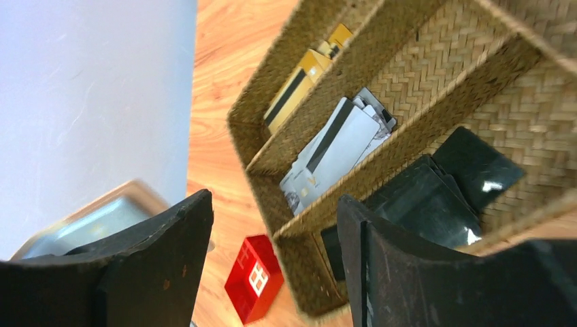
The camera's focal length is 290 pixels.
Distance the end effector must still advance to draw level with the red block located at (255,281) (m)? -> around 0.050 m
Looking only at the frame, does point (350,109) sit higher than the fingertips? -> yes
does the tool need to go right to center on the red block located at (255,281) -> no
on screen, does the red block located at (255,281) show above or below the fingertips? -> below
